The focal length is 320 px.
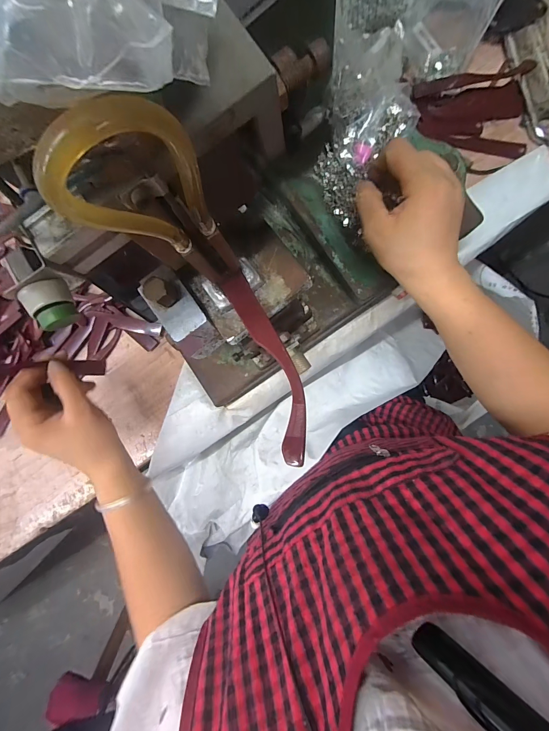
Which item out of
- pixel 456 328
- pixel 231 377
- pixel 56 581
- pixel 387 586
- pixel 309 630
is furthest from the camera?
pixel 56 581

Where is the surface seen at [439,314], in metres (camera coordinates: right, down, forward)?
(0.157, -0.048, 0.305)

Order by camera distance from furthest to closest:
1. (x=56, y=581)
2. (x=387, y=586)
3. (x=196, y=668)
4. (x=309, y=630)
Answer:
(x=56, y=581) → (x=196, y=668) → (x=309, y=630) → (x=387, y=586)

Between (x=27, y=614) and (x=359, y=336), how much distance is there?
2.225 metres

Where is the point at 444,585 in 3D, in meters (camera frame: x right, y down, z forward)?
(0.094, 0.121, 0.177)

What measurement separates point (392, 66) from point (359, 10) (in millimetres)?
94

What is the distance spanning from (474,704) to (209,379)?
0.344m

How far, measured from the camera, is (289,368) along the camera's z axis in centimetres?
21.5

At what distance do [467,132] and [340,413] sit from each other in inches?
17.26

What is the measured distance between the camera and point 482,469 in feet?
0.763

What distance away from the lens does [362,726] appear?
160 mm

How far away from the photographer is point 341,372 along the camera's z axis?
0.565 metres

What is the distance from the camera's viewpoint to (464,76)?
444 mm

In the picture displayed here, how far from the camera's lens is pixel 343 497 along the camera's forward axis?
26.7 centimetres

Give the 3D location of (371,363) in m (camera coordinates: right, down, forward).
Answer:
(0.179, -0.004, 0.593)

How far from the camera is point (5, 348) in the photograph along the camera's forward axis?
49.3 cm

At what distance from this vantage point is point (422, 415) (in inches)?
20.35

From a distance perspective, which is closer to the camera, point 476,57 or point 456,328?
point 456,328

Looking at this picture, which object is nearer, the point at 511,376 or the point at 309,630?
the point at 309,630

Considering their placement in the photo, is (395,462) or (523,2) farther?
(523,2)

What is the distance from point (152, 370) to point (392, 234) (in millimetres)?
364

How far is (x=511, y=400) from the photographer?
0.320 meters

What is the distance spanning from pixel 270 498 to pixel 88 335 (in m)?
0.361
